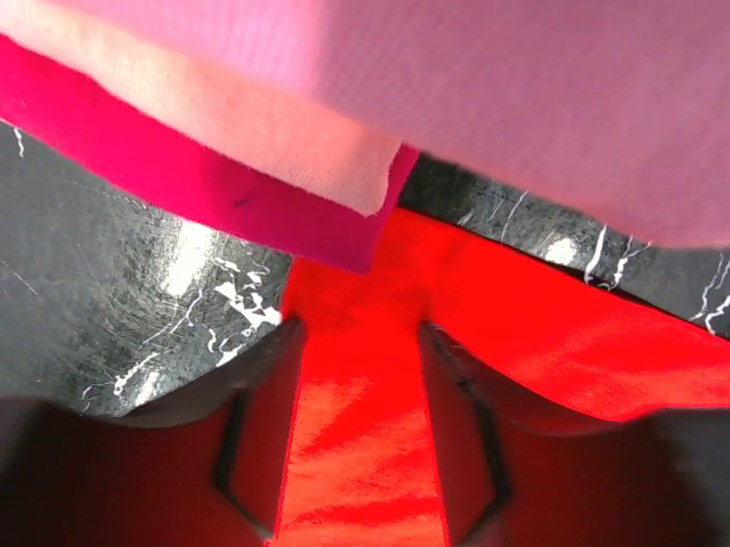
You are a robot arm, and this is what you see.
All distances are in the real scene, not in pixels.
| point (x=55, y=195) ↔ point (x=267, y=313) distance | 73 mm. |
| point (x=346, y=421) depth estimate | 168 mm. |
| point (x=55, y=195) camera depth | 131 mm. |
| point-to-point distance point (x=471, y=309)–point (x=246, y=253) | 76 mm. |
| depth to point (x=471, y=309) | 149 mm. |
